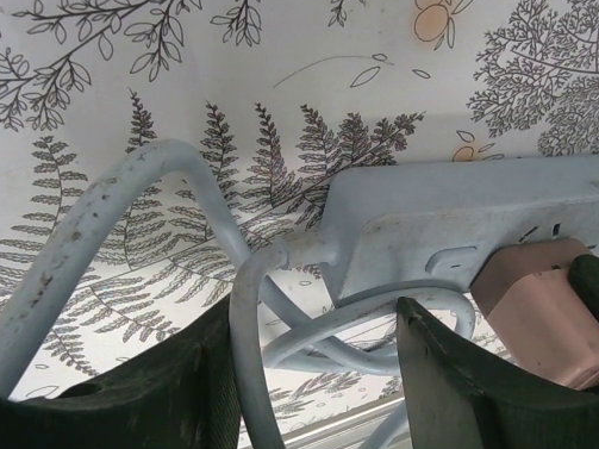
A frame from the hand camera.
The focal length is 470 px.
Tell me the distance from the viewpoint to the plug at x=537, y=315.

0.139 meters

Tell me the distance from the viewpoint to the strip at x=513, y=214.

0.145 meters

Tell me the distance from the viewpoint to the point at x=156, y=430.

0.071 meters

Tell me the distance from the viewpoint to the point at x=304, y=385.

0.231 meters

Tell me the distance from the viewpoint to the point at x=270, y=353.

0.153 meters

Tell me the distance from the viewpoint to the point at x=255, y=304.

0.124 meters

